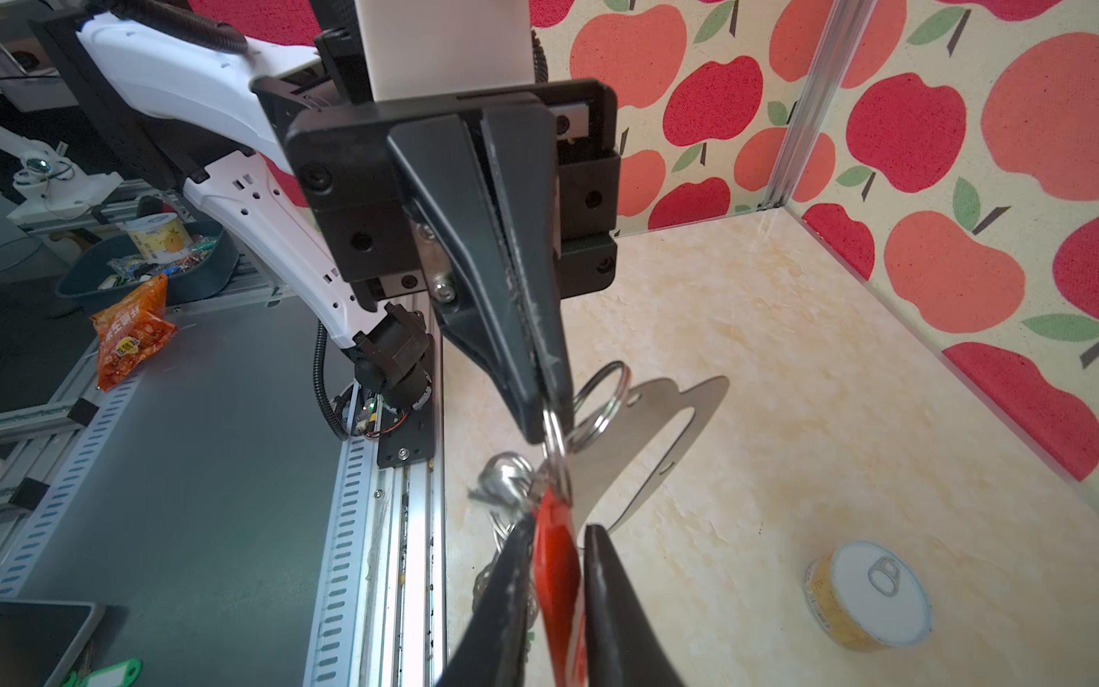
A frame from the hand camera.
[INFO] far object the red tag vs the orange snack packet: the orange snack packet
[INFO] the pull-tab tin camera distance: 33.2 centimeters
[INFO] the pull-tab tin est. width: 9.3 centimeters
